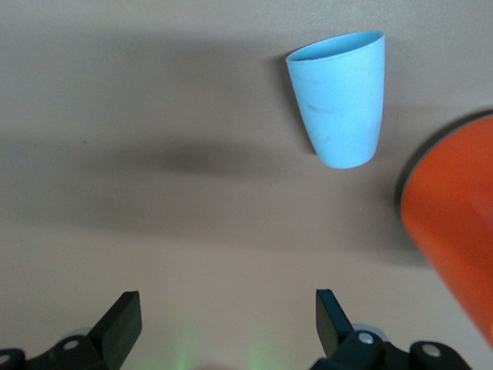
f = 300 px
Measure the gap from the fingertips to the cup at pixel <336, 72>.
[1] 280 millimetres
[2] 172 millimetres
[2]
